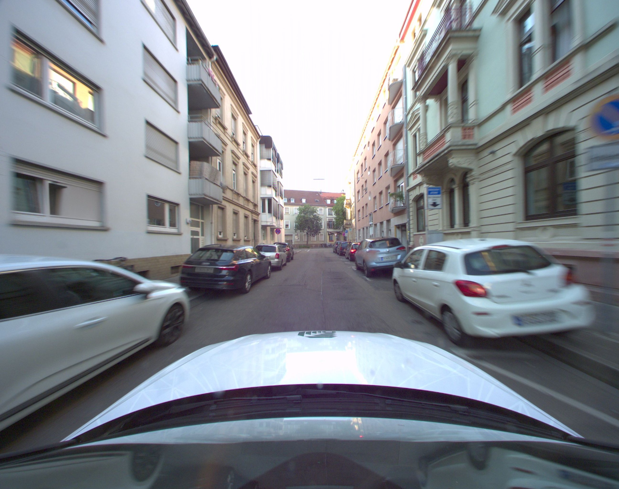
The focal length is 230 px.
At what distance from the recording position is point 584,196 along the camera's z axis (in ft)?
16.4

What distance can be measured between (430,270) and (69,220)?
8.44m

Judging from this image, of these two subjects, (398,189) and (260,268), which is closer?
(260,268)

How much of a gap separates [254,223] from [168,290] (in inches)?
776

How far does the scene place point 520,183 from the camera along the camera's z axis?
6.83 metres

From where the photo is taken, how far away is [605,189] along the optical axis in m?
4.64

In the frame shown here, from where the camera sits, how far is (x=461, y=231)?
370 inches

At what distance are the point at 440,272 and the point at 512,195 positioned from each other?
531 centimetres

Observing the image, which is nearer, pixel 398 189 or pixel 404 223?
pixel 404 223

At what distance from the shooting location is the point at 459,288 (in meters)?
3.22

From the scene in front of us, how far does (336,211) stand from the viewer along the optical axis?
62.2 metres

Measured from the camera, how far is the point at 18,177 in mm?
4795

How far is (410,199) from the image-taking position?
14481mm

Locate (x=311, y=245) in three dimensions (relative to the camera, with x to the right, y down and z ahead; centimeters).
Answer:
(-77, 69, 6692)

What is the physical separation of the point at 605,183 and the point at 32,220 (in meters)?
12.1

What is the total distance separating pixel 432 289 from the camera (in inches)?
154

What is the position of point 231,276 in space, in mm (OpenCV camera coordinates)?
(-2296, 928, 6454)

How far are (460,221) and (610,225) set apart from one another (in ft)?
16.4

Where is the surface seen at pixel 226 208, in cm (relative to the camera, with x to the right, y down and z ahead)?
(-578, -225, 1538)

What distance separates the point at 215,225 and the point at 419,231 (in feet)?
39.4

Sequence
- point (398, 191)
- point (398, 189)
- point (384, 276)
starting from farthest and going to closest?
point (398, 189) → point (398, 191) → point (384, 276)

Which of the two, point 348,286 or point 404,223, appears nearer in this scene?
point 348,286

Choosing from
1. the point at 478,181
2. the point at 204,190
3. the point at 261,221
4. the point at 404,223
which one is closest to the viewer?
the point at 478,181
